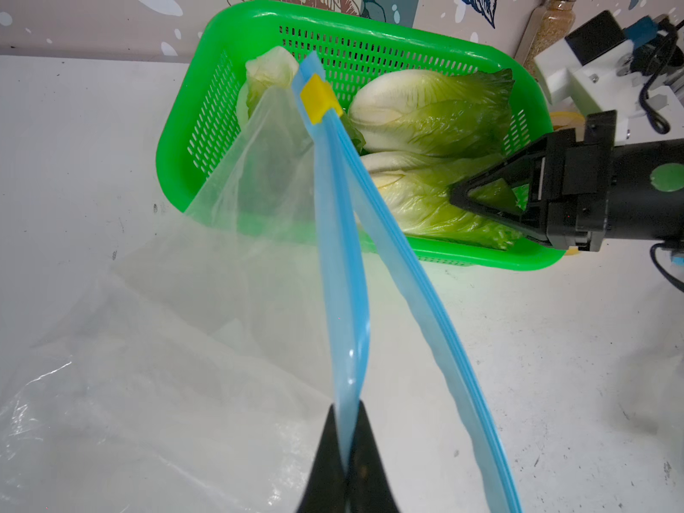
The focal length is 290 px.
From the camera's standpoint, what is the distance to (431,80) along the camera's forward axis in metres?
0.31

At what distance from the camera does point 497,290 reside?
343mm

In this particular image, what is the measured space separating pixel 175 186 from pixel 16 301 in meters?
0.20

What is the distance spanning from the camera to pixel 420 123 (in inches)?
12.18

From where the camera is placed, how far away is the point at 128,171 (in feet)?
1.08

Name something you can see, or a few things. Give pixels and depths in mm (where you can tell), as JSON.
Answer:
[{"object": "clear zipper bag", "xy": [339, 266]}, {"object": "green perforated plastic basket", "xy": [172, 147], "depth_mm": 239}]

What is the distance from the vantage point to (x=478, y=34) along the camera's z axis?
0.47 m

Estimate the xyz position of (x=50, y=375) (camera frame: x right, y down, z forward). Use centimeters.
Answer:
(-25.6, 9.7, 25.4)

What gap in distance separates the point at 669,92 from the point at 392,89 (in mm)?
615

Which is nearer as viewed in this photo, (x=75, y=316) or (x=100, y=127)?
(x=75, y=316)

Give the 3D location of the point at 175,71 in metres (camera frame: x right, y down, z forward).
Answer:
(-0.229, -0.239, 0.392)

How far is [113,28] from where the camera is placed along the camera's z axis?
39.1 centimetres

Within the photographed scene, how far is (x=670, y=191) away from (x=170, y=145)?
13.33 inches

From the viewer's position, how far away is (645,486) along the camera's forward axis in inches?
11.41

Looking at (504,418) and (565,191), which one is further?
(504,418)

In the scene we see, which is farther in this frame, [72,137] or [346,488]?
[72,137]

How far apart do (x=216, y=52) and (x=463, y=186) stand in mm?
271

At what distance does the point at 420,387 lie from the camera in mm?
293
